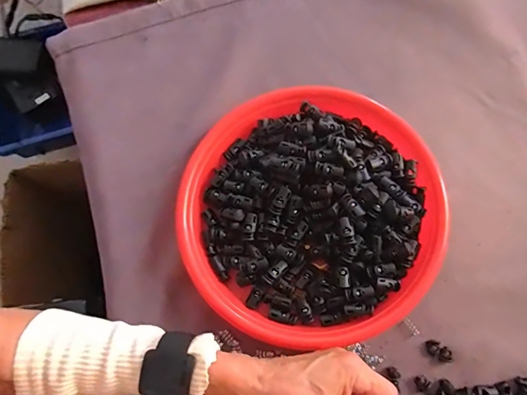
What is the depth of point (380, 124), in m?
0.362
